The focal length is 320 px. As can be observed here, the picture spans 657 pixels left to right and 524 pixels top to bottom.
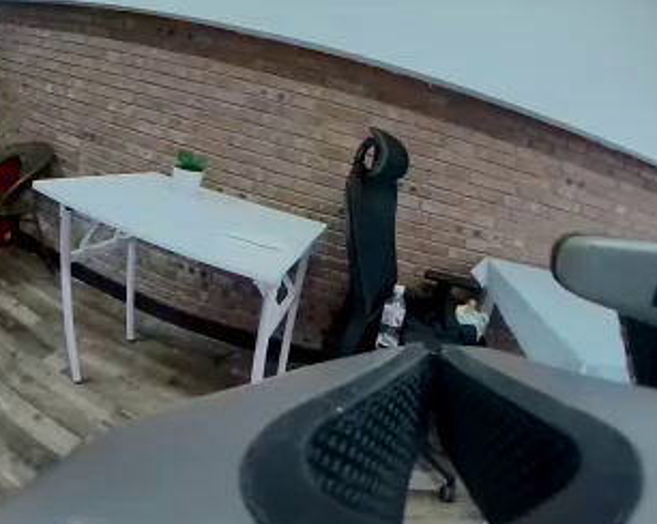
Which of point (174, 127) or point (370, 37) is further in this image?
point (174, 127)

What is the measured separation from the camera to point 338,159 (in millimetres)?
1389

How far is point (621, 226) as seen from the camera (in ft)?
4.067

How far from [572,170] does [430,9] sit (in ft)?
3.337

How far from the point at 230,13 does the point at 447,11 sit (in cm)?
92.4

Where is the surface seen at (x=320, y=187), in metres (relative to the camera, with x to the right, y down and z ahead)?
(-0.041, -0.322, 1.438)

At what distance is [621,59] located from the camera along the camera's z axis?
87.7 cm

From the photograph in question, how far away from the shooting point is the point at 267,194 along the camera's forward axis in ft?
4.885

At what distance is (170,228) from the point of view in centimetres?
87.9

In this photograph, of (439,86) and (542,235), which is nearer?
(439,86)

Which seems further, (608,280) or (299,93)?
(299,93)

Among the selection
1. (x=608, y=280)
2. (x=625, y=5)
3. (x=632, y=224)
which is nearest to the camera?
(x=608, y=280)

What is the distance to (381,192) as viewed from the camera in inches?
43.86

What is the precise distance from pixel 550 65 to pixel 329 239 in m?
1.265

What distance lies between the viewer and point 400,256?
147.4 centimetres

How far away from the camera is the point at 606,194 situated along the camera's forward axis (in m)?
1.206

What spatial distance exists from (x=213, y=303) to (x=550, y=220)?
68.14 inches

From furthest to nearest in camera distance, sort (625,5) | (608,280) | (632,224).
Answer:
1. (632,224)
2. (625,5)
3. (608,280)

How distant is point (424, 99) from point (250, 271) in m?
1.030

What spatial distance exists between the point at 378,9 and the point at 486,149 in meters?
0.772

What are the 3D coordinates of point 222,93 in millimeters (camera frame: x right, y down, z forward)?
(-523, -735, 1395)

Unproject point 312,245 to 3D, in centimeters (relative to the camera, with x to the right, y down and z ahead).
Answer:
(-5.5, -5.3, 112.4)

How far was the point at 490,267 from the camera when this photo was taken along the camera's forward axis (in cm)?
132.0
